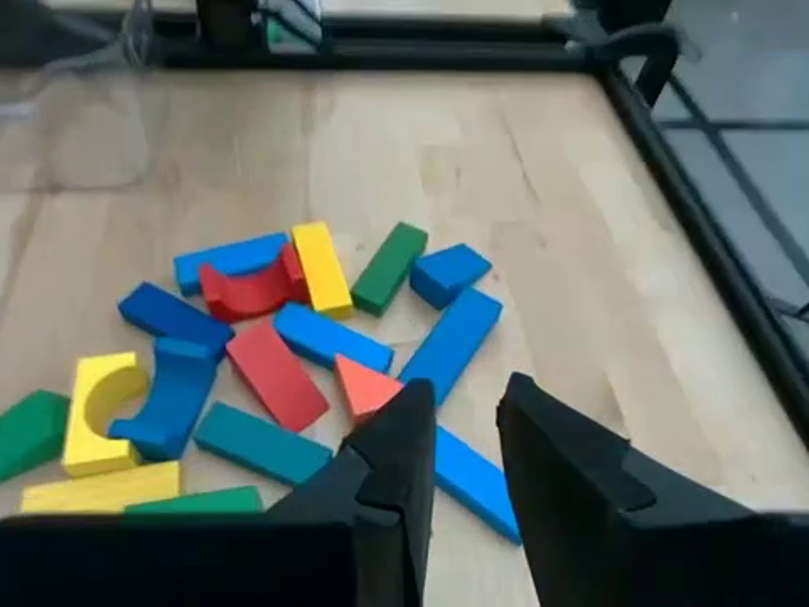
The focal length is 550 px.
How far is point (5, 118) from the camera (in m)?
0.351
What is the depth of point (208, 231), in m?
0.389
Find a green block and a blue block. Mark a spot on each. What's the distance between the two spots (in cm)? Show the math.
Green block: pixel (16, 444), depth ≈ 27.3 cm
Blue block: pixel (445, 351), depth ≈ 33.5 cm
Offset in the image plane ≈ 22.4 cm
Depth offset = 33.5 − 27.3 = 6.2 cm
Straight-line distance = √(offset in the image plane² + depth offset²) = √(22.4² + 6.2²) = 23.2 cm
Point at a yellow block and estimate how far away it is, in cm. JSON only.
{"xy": [331, 295], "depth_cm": 34.9}
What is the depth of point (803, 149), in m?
2.014
